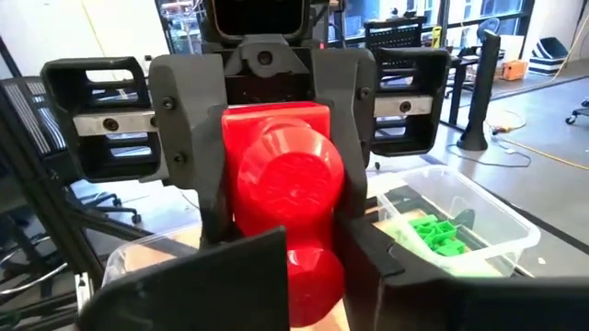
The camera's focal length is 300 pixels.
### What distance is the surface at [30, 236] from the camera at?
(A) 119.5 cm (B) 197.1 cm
B

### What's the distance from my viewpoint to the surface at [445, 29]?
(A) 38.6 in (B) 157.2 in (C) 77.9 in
B

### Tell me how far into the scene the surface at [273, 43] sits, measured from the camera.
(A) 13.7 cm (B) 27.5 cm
A

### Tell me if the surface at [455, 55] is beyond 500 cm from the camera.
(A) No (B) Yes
A

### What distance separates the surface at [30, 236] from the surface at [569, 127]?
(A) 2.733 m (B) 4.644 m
B

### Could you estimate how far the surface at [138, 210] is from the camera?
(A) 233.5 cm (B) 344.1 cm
A

